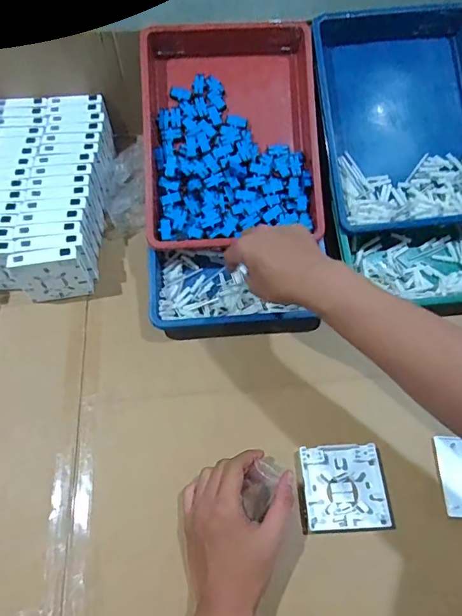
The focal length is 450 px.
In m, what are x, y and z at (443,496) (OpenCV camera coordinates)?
(0.233, 0.207, 0.489)

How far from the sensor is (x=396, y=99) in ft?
2.146

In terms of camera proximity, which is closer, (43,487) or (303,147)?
(43,487)

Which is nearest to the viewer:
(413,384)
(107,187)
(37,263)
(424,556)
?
(413,384)

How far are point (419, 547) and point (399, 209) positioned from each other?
1.377 feet

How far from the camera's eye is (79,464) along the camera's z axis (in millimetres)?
523

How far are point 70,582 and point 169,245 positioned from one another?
403 millimetres

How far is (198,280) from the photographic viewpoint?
0.619 meters

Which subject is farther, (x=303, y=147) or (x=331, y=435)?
(x=303, y=147)

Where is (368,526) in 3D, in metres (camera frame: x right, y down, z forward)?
(0.145, 0.231, 0.472)

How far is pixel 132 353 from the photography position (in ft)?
1.936

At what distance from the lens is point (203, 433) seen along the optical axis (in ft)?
1.831

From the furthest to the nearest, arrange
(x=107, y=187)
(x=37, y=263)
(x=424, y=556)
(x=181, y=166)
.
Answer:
(x=107, y=187) > (x=181, y=166) > (x=37, y=263) > (x=424, y=556)

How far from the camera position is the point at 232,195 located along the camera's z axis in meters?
0.620

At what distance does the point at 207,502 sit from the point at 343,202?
1.376ft

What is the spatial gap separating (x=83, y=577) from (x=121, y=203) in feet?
1.594

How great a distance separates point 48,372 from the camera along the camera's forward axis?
22.73 inches

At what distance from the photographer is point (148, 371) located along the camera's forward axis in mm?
577

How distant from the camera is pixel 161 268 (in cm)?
61.9

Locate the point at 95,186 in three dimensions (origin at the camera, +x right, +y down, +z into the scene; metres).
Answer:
(-0.201, -0.180, 0.662)

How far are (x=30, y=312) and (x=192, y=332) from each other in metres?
0.231

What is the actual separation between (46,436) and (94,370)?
9.7 centimetres
